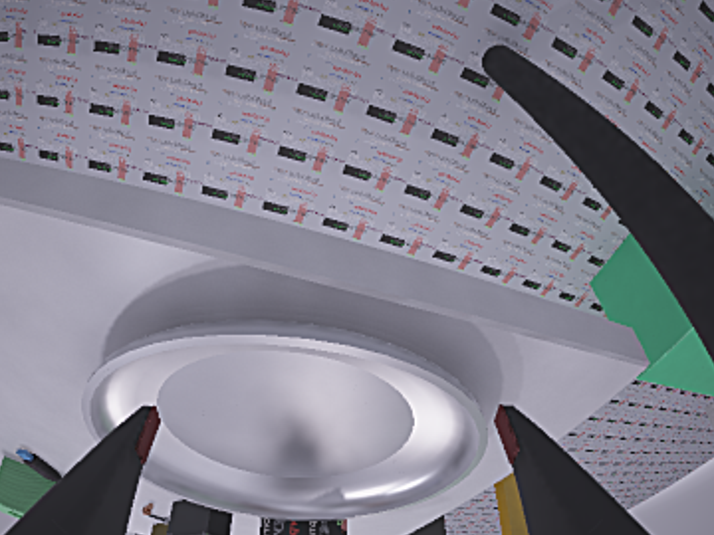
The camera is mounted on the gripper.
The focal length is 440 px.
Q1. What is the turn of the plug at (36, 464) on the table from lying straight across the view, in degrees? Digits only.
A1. 83

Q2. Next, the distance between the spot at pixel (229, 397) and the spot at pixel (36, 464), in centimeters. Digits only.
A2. 24.2

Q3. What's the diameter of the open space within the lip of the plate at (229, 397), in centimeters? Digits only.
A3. 20.3

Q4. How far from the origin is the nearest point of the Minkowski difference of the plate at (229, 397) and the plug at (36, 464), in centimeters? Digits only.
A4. 14.1

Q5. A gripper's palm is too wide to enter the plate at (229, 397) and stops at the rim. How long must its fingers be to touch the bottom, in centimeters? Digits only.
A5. 2.1

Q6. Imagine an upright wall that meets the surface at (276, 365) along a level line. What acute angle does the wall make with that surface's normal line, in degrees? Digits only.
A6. 0

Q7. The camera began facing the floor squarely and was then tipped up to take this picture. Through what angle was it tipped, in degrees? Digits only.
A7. 41

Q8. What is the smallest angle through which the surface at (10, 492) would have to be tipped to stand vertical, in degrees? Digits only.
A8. 0

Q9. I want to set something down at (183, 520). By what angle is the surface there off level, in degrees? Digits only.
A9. 90

